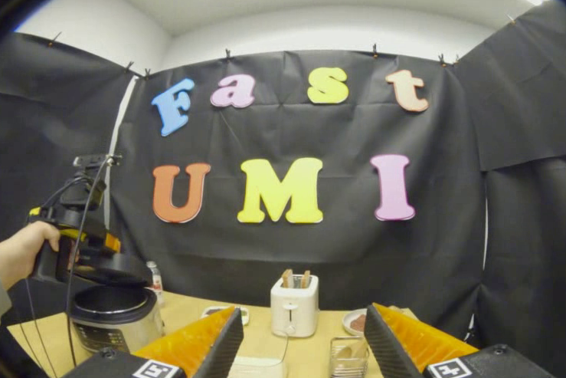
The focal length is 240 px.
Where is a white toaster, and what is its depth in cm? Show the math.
Pixel: (294, 305)
Edge pixels: (270, 304), (318, 304)
Apparent size = 318 - 270 = 48 px
Physical size ≈ 12.8 cm
Depth = focal length · physical size / apparent size = 240 · 12.8 / 48 = 64.0 cm
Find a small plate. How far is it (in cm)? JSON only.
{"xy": [355, 322], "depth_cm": 67.9}
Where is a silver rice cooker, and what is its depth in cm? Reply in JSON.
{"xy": [116, 317], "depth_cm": 33.4}
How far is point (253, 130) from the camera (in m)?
1.060
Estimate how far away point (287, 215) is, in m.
1.016
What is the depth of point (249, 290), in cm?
97.7
